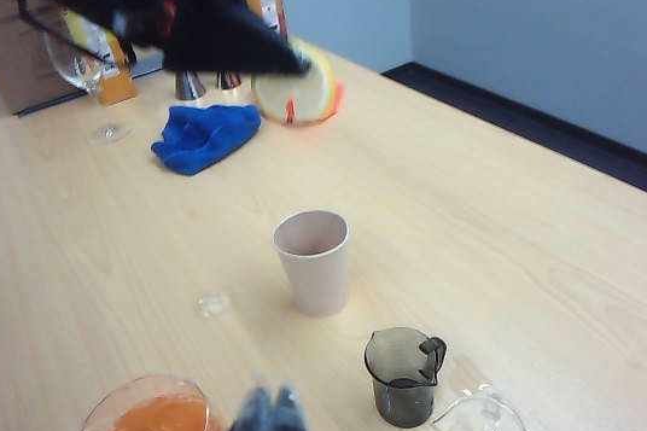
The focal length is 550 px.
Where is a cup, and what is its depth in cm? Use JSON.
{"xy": [312, 237], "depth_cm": 57.1}
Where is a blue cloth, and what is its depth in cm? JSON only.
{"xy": [199, 137], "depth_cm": 87.6}
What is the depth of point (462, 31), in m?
2.496
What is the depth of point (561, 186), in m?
0.697
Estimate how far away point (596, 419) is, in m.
0.443
